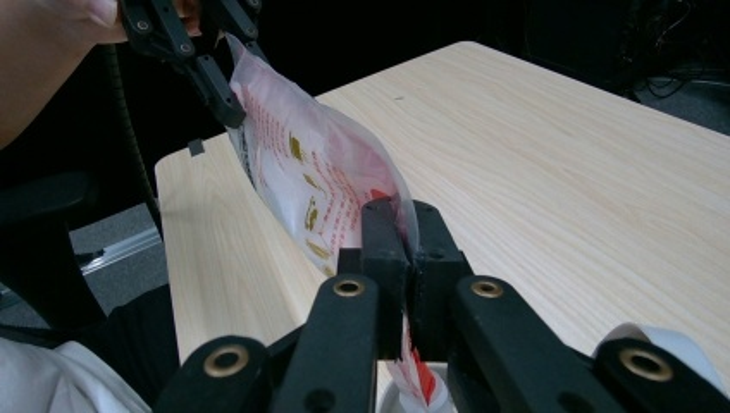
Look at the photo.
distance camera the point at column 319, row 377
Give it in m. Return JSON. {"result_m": 0.050}
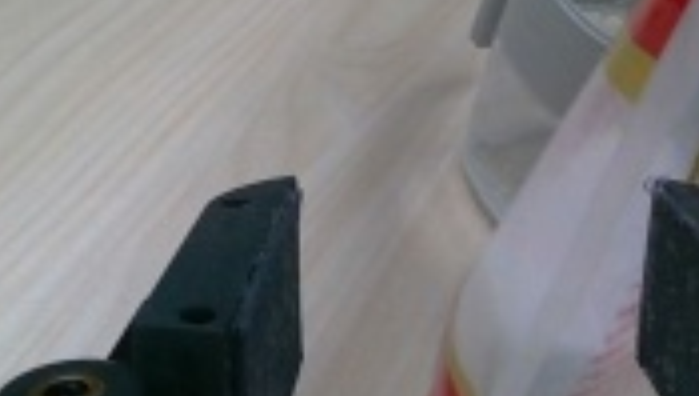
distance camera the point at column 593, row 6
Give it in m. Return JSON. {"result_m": 0.311}
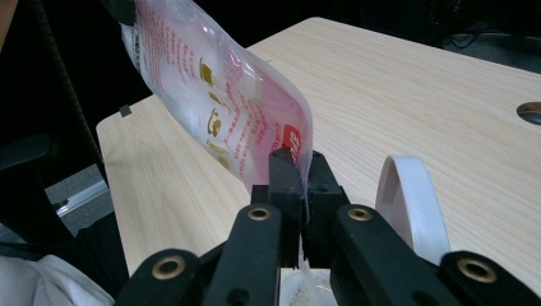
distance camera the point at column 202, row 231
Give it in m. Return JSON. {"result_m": 0.334}
